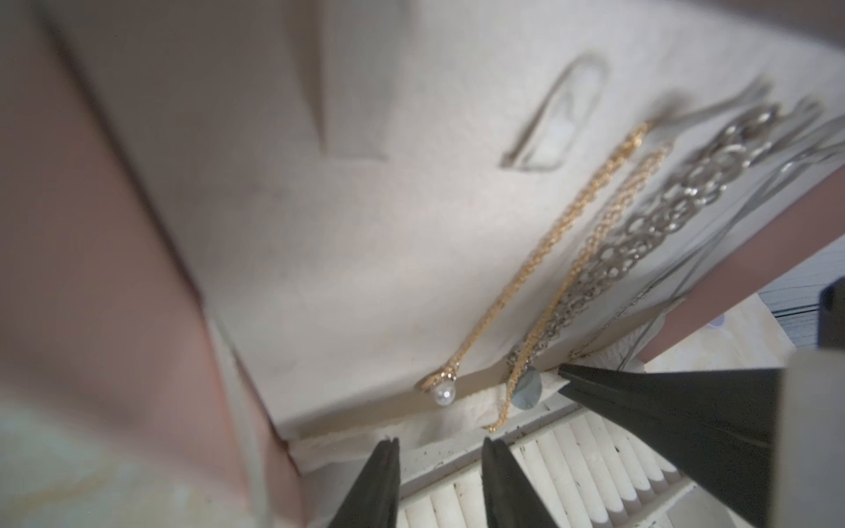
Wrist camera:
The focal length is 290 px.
In this image, how far are the gripper's fingertips from the point at [365, 228]? (Unit: centimetres) -> Around 7.6 centimeters to the point at [365, 228].
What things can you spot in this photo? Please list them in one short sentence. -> I can see gold-coloured and silver-coloured chains, a pearl-like bead, a pink-sided jewelry case with a pale lining, a ribbed cream section and dark gripper fingers.
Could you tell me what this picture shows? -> It is a tilted close-up of gold- and silver-coloured necklaces hanging against the pale lining of a pink-sided jewelry case, with dark gripper fingers reaching into view.
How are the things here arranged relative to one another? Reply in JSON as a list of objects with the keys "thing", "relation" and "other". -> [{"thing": "silver-coloured chains", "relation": "next to", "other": "gold-coloured chains"}, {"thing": "pearl-like bead", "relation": "at the lower end of", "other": "gold-coloured chain"}, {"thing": "chains", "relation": "in", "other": "pink-sided case"}]
